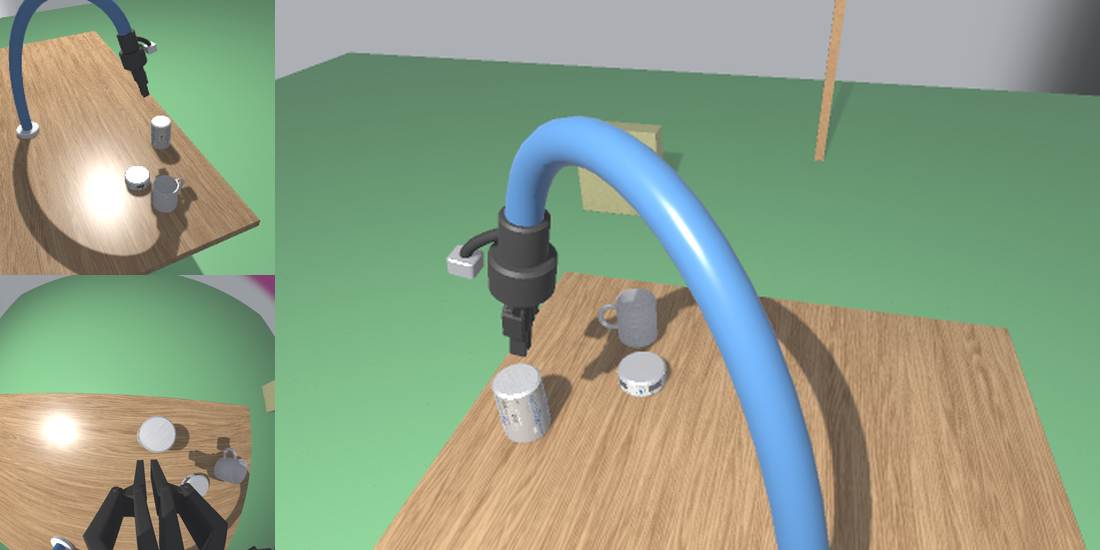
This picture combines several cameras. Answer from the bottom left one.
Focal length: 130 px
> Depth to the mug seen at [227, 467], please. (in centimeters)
28.1
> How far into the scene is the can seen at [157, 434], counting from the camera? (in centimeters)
24.3
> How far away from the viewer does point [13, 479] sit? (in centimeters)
27.7
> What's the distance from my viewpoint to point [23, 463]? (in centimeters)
29.8
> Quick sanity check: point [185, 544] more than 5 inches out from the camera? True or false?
True
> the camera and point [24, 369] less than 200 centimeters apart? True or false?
True
